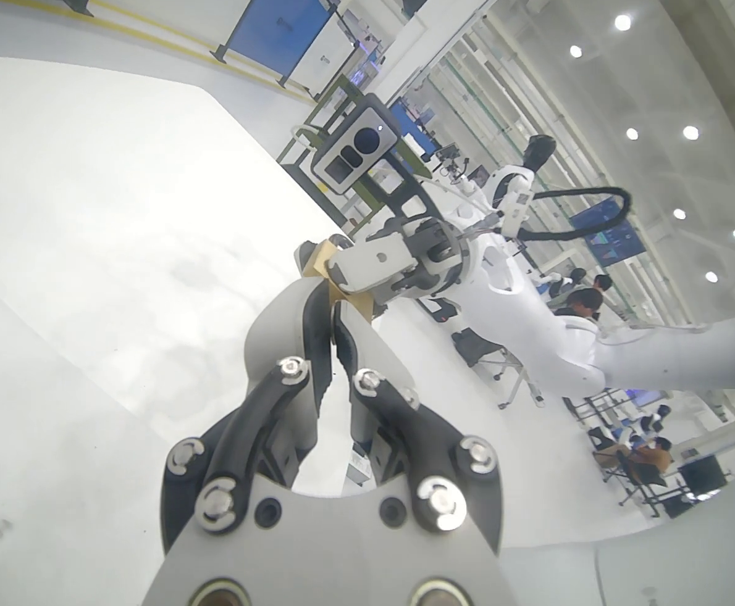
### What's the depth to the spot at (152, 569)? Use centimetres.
15.0cm.

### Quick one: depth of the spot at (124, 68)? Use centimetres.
140.8cm.

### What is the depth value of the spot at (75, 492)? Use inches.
5.6in.

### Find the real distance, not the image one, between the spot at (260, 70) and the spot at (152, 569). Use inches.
171.0in.

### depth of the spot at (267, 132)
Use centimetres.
246.8cm.

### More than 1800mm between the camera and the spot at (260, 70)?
Yes.

